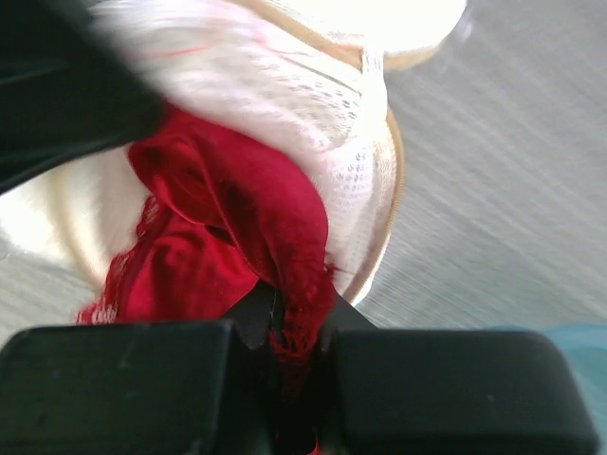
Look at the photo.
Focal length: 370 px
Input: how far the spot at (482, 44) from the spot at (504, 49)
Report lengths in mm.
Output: distance from the spot at (482, 44) to the spot at (504, 49) is roughly 16mm
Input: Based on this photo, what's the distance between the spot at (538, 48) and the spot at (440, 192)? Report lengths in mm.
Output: The actual distance between the spot at (538, 48) and the spot at (440, 192) is close to 114mm.
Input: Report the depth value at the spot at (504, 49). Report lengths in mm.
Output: The distance between the lens and the spot at (504, 49) is 236mm.
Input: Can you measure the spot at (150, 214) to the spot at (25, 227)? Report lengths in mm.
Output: The distance separating the spot at (150, 214) and the spot at (25, 227) is roughly 79mm.
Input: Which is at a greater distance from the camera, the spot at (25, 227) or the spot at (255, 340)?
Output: Of the spot at (25, 227) and the spot at (255, 340), the more remote from the camera is the spot at (25, 227).
